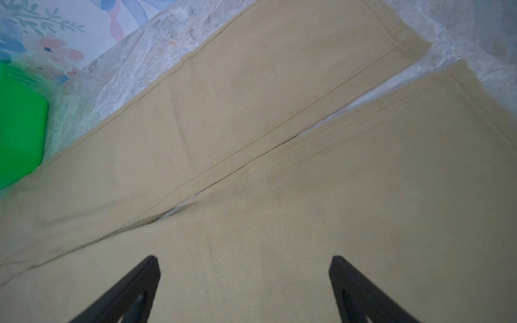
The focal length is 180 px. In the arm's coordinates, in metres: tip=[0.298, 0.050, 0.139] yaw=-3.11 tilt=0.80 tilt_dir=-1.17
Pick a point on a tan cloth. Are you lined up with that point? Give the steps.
Tan cloth: pixel (297, 56)
Spot straight below the gripper: (286, 237)
Offset right in the image ≈ 0.025 m
Offset up in the image ≈ 0.223 m
Image right, in the arm's axes = (cos(yaw), sin(yaw)) = (cos(-3.11), sin(-3.11)) = (-1.000, -0.032)
Image up, in the arm's axes = (-sin(yaw), cos(yaw)) = (0.032, -1.000)
Move = offset right × image right + offset up × image up = 0.025 × (-1.000, -0.032) + 0.223 × (0.032, -1.000) = (-0.018, -0.224) m
Target = tip + move = (0.298, 0.050) + (-0.018, -0.224) = (0.280, -0.174) m
Length of the move = √((-0.018)² + (-0.224)²) = 0.225 m
Lined up (within 0.02 m)? 0.225 ≥ 0.02, so no
